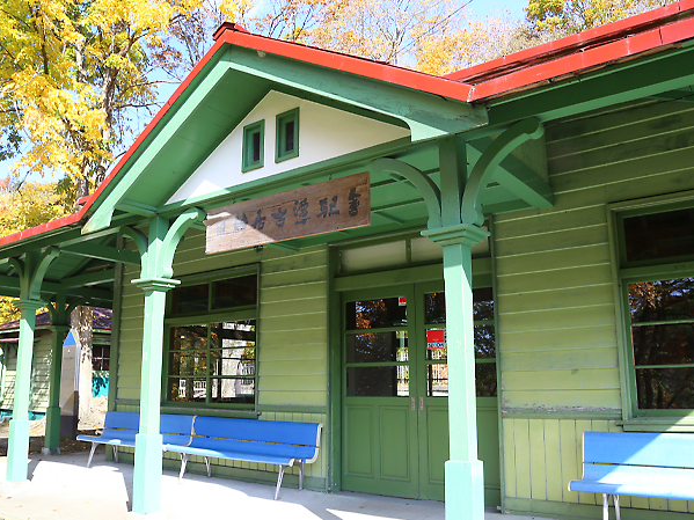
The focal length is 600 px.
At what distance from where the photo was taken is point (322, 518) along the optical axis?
5457 mm

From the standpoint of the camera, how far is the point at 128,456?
8.96m

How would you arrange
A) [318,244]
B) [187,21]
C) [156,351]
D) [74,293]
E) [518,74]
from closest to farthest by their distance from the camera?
1. [518,74]
2. [156,351]
3. [318,244]
4. [74,293]
5. [187,21]

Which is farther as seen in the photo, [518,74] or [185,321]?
[185,321]

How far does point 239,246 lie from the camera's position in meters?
5.13

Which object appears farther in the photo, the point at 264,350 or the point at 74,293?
the point at 74,293

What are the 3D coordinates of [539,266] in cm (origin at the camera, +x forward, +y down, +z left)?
(558, 6, -177)

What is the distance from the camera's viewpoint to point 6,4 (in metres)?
10.6

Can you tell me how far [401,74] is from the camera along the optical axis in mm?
3813

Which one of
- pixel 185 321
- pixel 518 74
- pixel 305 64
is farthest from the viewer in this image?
pixel 185 321

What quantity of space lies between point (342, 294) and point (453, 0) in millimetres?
16707

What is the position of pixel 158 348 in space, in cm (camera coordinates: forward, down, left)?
(576, 86, 184)

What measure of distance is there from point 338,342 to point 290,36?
43.7 ft

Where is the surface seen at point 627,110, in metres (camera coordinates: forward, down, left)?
(5.31, -1.31, -2.45)

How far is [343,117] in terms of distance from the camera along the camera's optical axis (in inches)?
185

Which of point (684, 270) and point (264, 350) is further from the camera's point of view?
point (264, 350)

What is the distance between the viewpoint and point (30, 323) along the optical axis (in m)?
7.51

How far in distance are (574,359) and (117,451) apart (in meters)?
7.02

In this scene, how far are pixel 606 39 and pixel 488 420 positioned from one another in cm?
368

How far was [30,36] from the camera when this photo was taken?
11.0 metres

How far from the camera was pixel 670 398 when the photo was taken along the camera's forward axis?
16.1 ft

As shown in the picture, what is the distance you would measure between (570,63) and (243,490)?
225 inches

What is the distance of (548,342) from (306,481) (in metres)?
3.24
